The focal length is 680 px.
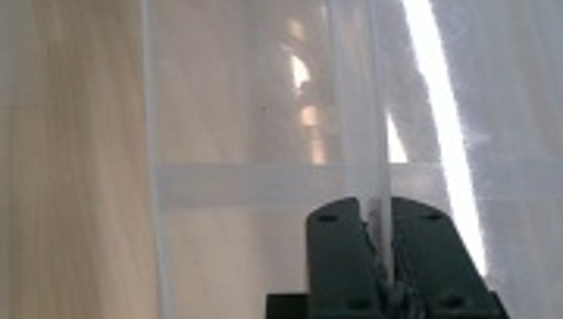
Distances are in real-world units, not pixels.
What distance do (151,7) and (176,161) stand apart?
81 mm

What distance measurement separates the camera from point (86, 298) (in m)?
0.276

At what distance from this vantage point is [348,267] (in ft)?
0.291

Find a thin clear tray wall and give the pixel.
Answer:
[351,67]

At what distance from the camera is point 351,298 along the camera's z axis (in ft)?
0.264

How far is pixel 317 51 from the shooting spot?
348 millimetres

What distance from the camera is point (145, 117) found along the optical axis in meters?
0.311

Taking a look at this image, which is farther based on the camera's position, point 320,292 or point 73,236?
point 73,236

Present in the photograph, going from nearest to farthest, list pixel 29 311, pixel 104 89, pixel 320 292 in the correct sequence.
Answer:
pixel 320 292 < pixel 29 311 < pixel 104 89

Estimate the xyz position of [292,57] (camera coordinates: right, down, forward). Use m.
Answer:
(0.006, -0.050, 0.343)

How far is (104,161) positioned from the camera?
0.991ft

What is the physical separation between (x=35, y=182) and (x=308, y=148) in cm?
12.1

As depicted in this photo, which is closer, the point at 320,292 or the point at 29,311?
the point at 320,292

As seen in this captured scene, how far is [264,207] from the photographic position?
1.007 ft

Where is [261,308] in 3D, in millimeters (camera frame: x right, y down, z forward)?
(-8, 63, 287)

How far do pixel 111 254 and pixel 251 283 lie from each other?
6.0 centimetres

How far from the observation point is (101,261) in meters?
0.284
